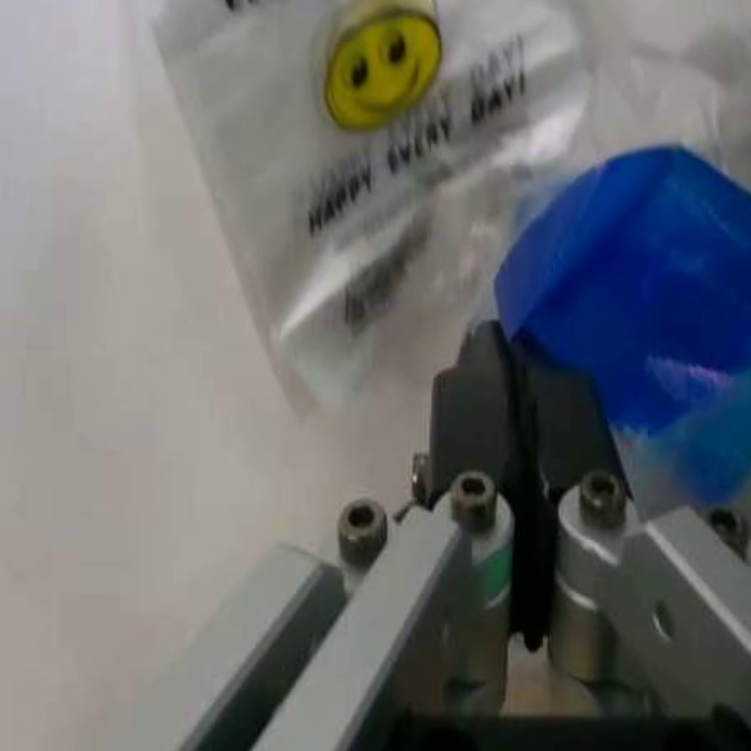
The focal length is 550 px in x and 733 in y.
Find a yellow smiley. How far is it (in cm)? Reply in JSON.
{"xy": [384, 54], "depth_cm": 45.9}
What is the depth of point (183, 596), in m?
0.510
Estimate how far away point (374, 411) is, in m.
0.552
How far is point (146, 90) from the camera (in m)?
0.420
